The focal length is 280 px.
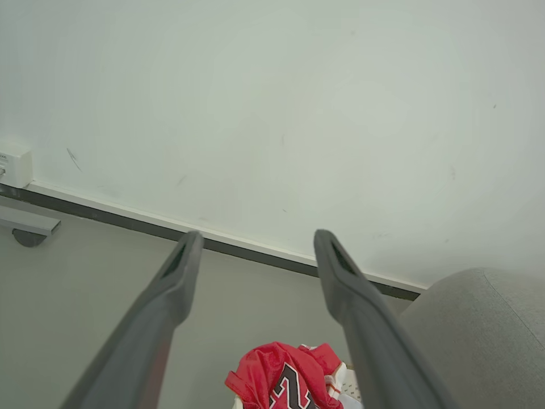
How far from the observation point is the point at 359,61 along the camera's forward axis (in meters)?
0.57

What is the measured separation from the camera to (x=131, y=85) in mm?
571

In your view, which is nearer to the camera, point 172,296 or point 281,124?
point 172,296

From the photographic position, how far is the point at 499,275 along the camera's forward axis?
562 mm

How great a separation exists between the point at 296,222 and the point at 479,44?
21.33 inches

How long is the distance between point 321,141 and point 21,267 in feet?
2.38

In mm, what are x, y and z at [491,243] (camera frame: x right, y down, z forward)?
(642, 115, 836)

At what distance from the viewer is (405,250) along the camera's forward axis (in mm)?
837

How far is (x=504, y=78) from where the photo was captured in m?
0.60

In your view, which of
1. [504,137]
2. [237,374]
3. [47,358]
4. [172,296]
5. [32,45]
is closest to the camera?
[172,296]

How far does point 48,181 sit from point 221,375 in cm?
64.1

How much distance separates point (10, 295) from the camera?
493 mm

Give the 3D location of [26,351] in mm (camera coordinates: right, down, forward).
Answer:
(-433, 260, 430)

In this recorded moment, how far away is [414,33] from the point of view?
0.56 m

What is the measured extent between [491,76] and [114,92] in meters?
0.79

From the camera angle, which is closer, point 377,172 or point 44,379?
point 44,379

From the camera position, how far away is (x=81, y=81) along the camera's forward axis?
0.56 meters

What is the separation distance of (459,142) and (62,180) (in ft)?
3.21

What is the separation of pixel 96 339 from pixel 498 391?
703 mm

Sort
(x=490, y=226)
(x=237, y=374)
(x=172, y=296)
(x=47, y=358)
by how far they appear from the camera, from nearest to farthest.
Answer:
(x=172, y=296), (x=237, y=374), (x=47, y=358), (x=490, y=226)

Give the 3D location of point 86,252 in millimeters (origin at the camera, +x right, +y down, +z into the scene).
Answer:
(-458, 118, 639)

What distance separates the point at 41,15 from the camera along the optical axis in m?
0.49

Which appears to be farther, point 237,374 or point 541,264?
point 541,264
